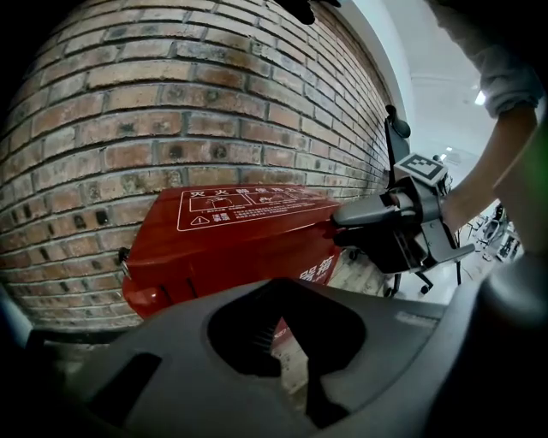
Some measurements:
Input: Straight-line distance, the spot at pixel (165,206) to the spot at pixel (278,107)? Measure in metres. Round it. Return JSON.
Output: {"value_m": 0.36}
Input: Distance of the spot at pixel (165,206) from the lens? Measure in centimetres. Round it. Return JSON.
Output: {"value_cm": 15}
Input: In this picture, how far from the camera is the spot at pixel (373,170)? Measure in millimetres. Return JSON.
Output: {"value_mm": 866}
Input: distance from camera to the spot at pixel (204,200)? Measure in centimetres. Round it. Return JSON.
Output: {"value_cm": 17}
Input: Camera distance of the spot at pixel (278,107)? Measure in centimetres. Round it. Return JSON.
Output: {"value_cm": 29}
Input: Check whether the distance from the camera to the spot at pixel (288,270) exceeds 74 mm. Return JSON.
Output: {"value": true}
